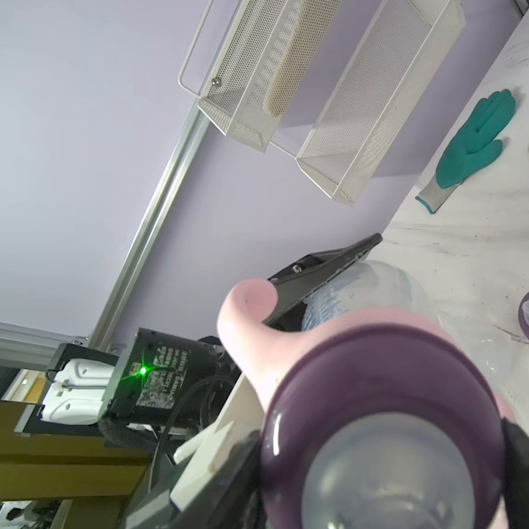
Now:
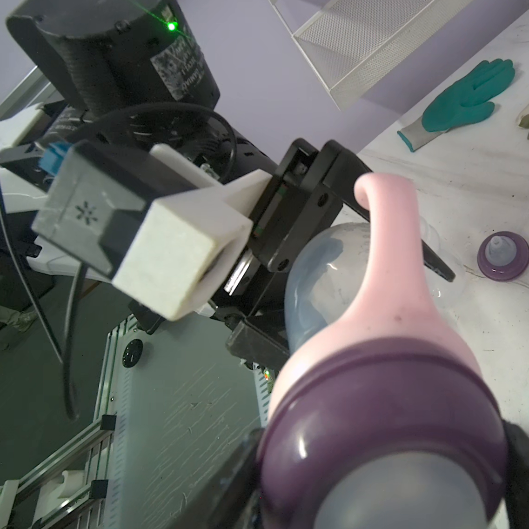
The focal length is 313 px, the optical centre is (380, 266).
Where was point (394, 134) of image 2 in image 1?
[413, 200]
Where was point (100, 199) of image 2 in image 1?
moved
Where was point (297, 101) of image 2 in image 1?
[317, 206]
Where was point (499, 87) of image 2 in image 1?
[503, 121]
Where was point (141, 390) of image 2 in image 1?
hidden
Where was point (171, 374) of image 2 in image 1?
hidden
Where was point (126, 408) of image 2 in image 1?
hidden
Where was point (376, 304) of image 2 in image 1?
moved
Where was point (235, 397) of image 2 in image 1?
hidden
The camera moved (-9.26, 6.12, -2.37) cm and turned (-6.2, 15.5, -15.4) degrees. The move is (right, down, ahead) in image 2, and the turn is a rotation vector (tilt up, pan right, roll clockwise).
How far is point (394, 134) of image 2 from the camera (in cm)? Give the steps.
Same point in image 1: (413, 200)
Lens distortion: small, but non-square pixels can throw off triangulation
Depth ≈ 66.3 cm
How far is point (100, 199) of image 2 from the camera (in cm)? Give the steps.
Same point in image 1: it moved, so can't triangulate
Depth ≈ 8.5 cm
